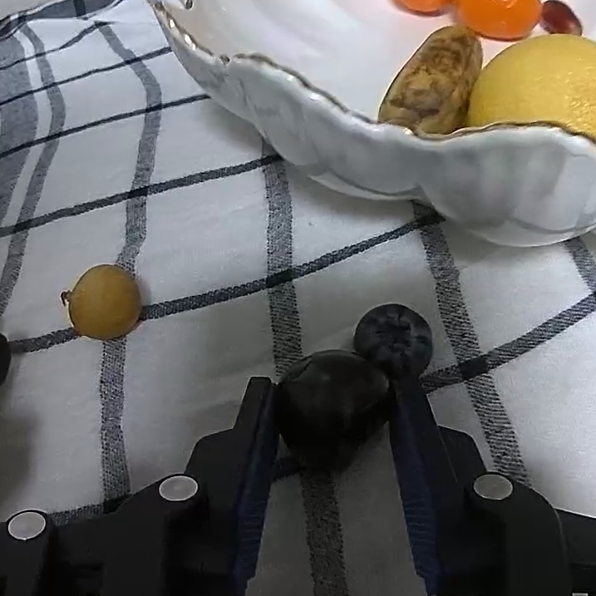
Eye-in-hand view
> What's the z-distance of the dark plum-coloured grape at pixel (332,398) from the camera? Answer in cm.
10.8 centimeters
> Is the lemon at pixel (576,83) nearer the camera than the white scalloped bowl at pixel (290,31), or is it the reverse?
the lemon
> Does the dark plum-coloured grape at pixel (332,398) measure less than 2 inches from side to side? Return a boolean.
true
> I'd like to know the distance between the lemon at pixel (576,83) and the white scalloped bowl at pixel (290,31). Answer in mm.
152 millimeters
